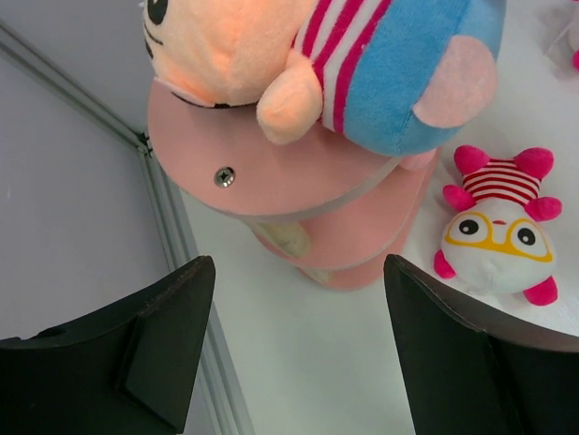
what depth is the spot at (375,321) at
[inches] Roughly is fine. Approximately 20 inches
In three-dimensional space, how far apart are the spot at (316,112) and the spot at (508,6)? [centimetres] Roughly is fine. Approximately 64 centimetres
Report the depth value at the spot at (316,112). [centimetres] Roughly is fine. Approximately 15 centimetres
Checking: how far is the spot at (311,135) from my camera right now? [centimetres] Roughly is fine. Approximately 20 centimetres
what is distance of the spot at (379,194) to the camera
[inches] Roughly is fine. Approximately 14 inches
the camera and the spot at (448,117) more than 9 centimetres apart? Yes
